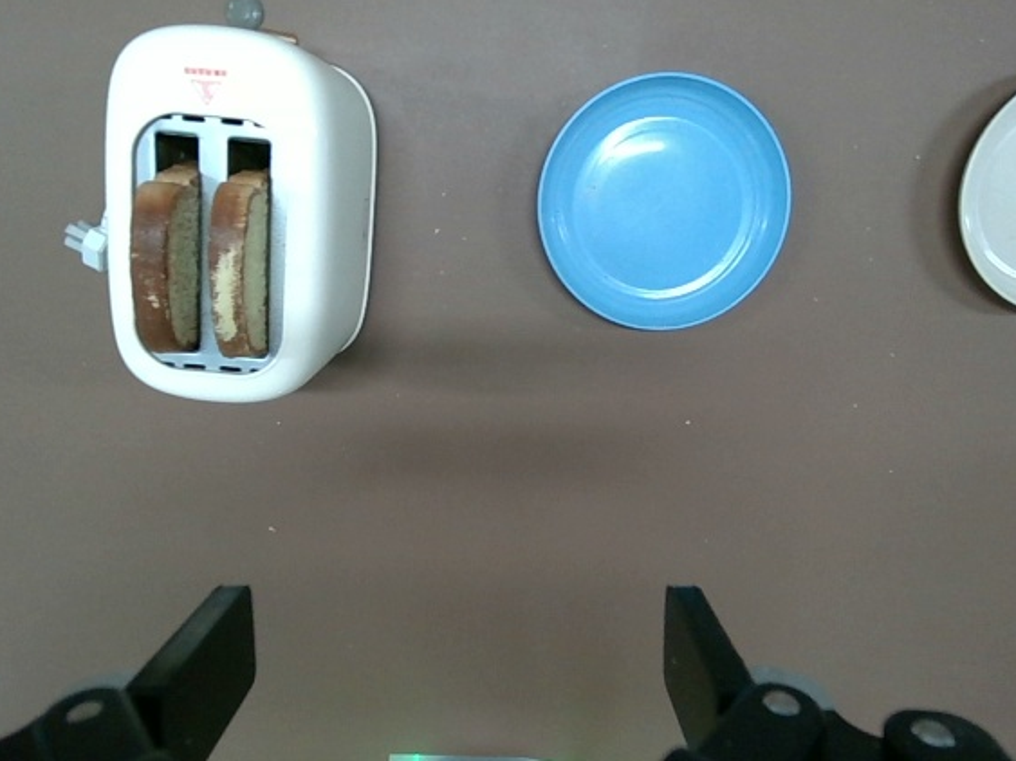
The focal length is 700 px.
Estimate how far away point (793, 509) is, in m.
0.625
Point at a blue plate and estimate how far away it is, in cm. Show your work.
Location: (666, 193)
Endpoints: (572, 293), (755, 110)
Span in pixels = √((755 - 572)² + (293 - 110)²) = 259 px
Physical span ≈ 19.6 cm
Depth = focal length · physical span / span in pixels = 700 · 19.6 / 259 = 53.0 cm
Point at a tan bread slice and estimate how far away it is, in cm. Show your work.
Location: (165, 215)
Endpoints: (165, 170), (165, 350)
Span in pixels = 350 - 170 = 180 px
Physical span ≈ 10.1 cm
Depth = focal length · physical span / span in pixels = 700 · 10.1 / 180 = 39.3 cm
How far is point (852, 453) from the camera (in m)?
0.614
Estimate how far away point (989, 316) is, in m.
0.590
